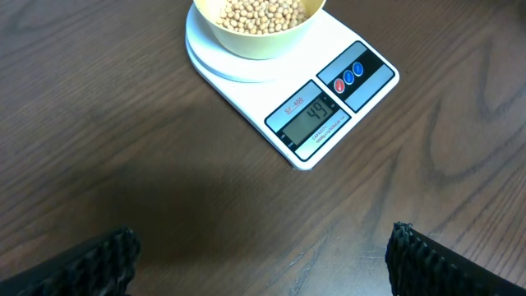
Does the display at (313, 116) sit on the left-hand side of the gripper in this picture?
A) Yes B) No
B)
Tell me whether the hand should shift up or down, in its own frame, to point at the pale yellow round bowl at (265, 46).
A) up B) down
A)
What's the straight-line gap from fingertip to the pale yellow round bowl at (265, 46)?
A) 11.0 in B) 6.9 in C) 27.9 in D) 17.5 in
B)
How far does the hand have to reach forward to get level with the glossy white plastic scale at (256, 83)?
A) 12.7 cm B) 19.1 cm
B)
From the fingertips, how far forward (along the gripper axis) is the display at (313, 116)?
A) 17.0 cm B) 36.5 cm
A)
